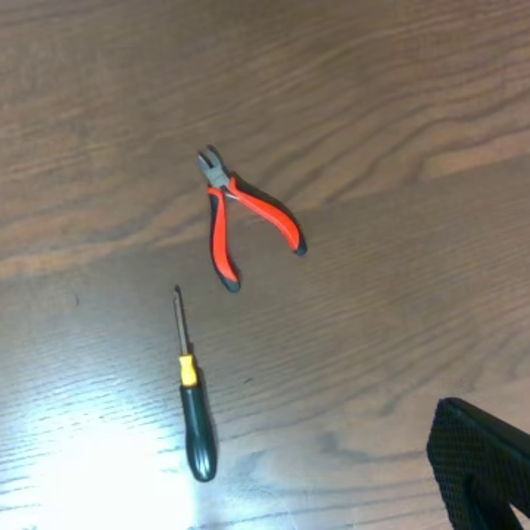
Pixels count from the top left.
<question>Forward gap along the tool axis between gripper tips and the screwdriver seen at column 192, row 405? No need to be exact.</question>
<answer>Roughly 9 in ahead of the tips.</answer>
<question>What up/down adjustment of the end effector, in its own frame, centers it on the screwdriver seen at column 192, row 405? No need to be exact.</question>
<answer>Go 7 in down.</answer>
